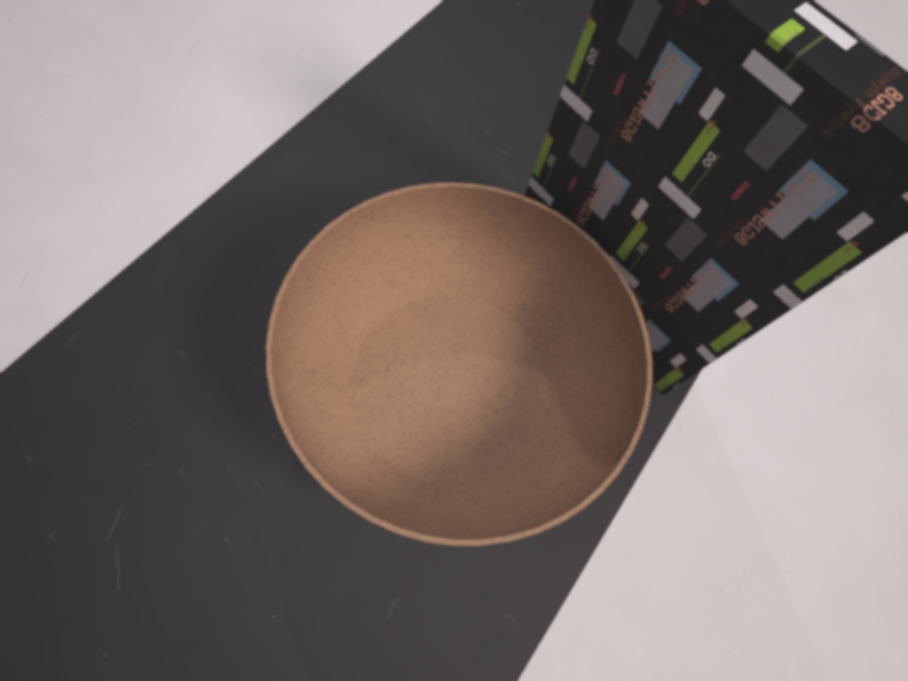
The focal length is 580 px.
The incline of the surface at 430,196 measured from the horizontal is 87°.
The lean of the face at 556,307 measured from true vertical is 39°.
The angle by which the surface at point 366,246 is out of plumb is 20°.
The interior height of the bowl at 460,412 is 0.056 m.
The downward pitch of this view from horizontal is 67°.
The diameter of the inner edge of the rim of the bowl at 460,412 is 0.156 m.
